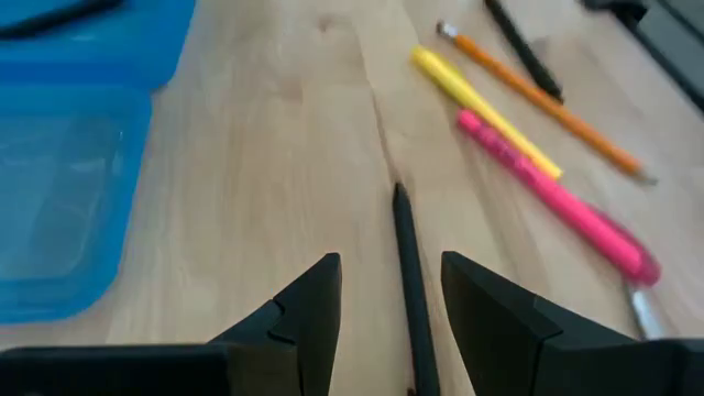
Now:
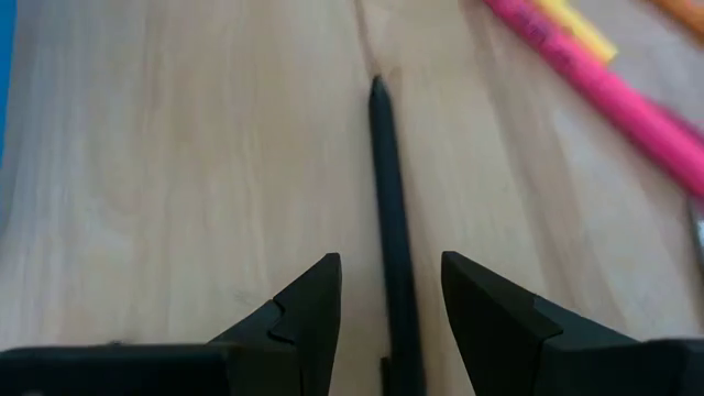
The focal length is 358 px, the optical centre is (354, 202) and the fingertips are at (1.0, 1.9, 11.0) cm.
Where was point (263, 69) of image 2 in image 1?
[315, 173]
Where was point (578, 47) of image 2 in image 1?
[536, 168]
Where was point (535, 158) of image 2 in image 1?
[513, 245]
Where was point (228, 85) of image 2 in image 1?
[289, 183]
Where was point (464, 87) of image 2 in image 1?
[460, 193]
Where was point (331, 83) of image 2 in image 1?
[364, 186]
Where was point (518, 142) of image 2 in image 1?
[501, 232]
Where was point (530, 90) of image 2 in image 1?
[506, 196]
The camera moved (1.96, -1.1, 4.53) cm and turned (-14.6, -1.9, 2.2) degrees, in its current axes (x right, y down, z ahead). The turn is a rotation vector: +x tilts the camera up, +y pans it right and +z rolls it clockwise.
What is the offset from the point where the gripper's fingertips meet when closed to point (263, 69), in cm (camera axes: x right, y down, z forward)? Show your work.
In image 1: (315, 173)
Lens distortion: small
With the camera's turn undone = (315, 173) rotated by (14.6, 1.9, -2.2) degrees = (322, 79)
Parallax in x = 322 - 263 = 59 px
Pixels from centre = 322 - 354 = -32 px
Depth = (focal length * move right - pixels from centre * move ahead) / parallax = (358 * 1.96 - (-32) * 4.53) / 59 = (701.68 - (-144.96)) / 59 = 846.64 / 59 = 14.3 cm
Right of the camera = (x - centre x) * depth / focal length = (263 - 354) * 14.3 / 358 = -3.6 cm
Down from the camera = (y - centre y) * depth / focal length = (69 - 202) * 14.3 / 358 = -5.3 cm
Offset = (right, down, depth) - fingertips = (-3.6, -5.3, 14.3) - (1.0, 1.9, 11.0) = (-4.6, -7.2, 3.3) cm
Between the fingers? no
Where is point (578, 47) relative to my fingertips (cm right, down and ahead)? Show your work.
In image 1: (536, 168)
Lens distortion: small
With the camera's turn undone = (536, 168) rotated by (14.6, 1.9, -2.2) degrees = (560, 62)
Parallax in x = 560 - 578 = -18 px
Pixels from centre = 560 - 354 = 206 px
Depth = (focal length * move right - pixels from centre * move ahead) / parallax = (358 * 1.96 - 206 * 4.53) / (-18) = (701.68 - 933.18) / (-18) = -231.5 / (-18) = 12.9 cm
Right of the camera = (x - centre x) * depth / focal length = (578 - 354) * 12.9 / 358 = 8.1 cm
Down from the camera = (y - centre y) * depth / focal length = (47 - 202) * 12.9 / 358 = -5.6 cm
Offset = (right, down, depth) - fingertips = (8.1, -5.6, 12.9) - (1.0, 1.9, 11.0) = (7.1, -7.5, 1.9) cm
Between the fingers? no
